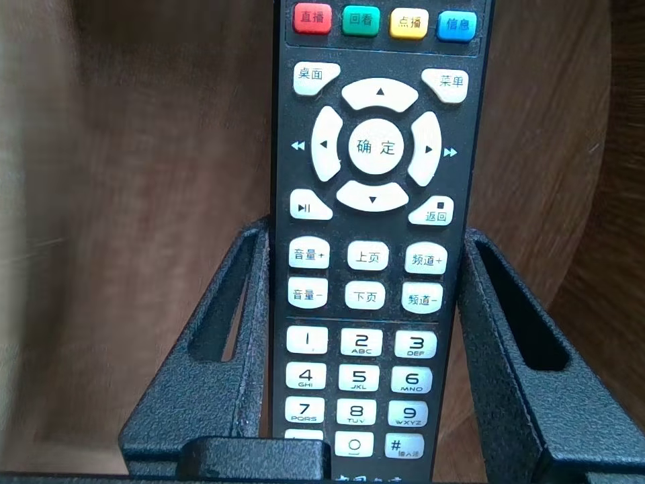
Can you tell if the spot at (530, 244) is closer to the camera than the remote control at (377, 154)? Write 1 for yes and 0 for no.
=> 0
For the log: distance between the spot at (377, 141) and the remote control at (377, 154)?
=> 0.3 cm
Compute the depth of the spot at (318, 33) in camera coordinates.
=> 10.0 cm
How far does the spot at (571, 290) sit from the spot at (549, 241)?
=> 2.2 cm
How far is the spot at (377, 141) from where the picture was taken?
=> 10.4 cm
